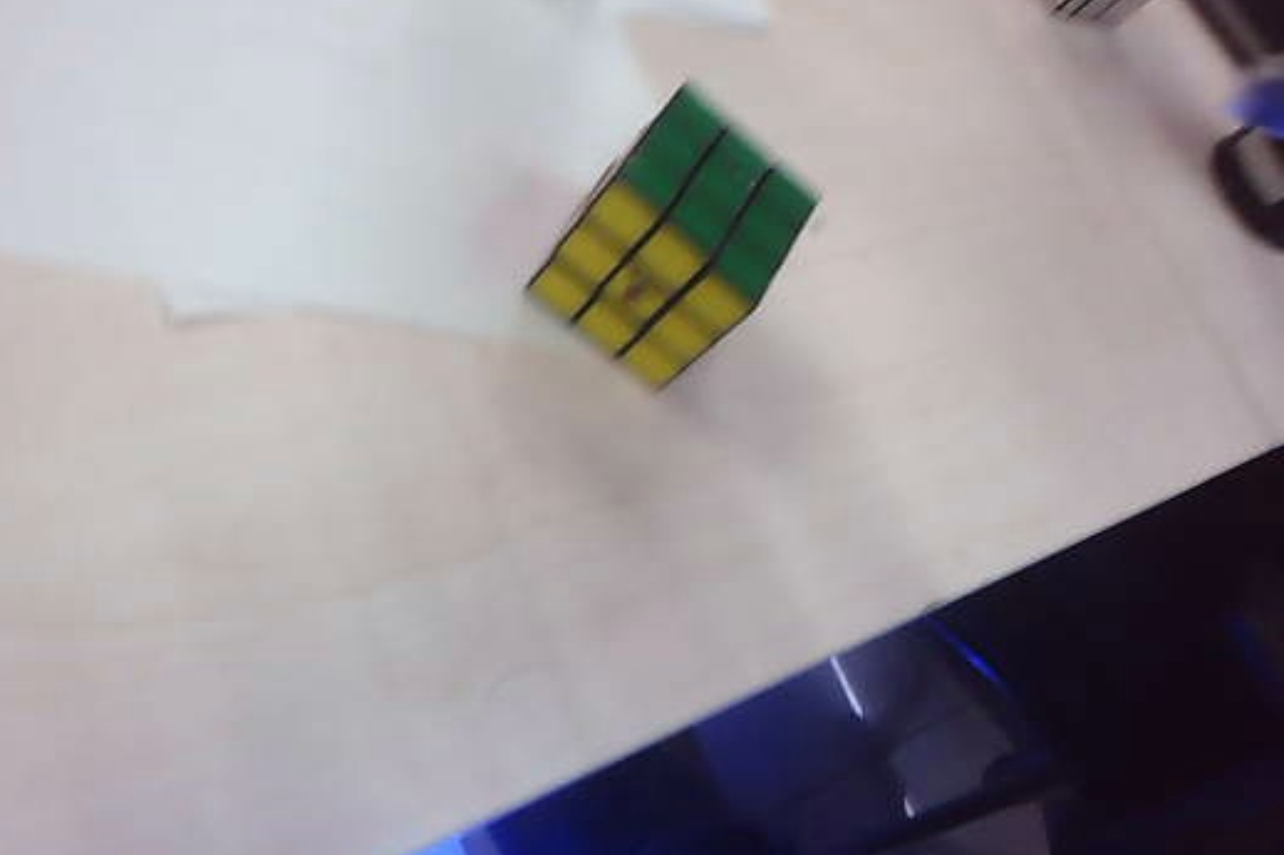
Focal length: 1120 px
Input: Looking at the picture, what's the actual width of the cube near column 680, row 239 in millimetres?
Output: 79 mm
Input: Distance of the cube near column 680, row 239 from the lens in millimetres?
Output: 326 mm
